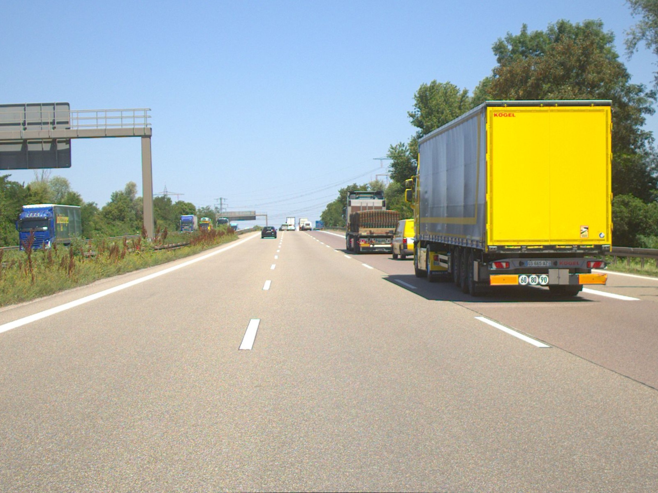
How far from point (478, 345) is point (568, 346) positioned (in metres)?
1.18

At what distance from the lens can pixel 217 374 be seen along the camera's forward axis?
14.9 meters

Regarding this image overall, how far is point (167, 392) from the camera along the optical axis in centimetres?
1332

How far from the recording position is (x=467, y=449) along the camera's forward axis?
972cm

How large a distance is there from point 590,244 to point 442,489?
776 inches

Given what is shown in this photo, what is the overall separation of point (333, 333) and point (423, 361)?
4735 mm

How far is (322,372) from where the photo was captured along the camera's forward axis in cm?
1497

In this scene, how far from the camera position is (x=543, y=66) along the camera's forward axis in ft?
229

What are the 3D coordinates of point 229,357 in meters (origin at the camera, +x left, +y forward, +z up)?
(1.18, 16.75, -1.31)

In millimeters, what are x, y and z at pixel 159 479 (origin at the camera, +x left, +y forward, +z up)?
(1045, 8686, -1426)

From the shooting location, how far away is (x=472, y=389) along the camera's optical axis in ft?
44.1

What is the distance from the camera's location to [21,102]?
7642 centimetres

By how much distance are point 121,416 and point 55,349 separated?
6.79 metres

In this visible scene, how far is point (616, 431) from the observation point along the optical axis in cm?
1062

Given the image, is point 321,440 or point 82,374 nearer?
point 321,440

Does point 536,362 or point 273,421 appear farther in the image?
point 536,362

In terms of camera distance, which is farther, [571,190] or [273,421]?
[571,190]

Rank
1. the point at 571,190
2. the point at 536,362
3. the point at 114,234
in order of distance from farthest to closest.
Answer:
the point at 114,234
the point at 571,190
the point at 536,362

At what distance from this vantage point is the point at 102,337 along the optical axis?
20.1 meters

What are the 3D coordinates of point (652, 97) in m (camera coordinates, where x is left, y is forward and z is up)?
(-18.17, 79.03, 8.32)

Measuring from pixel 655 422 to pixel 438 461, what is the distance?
250cm

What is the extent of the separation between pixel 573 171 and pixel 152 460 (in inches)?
752

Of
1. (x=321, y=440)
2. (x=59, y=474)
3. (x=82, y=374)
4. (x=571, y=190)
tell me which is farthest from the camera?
(x=571, y=190)
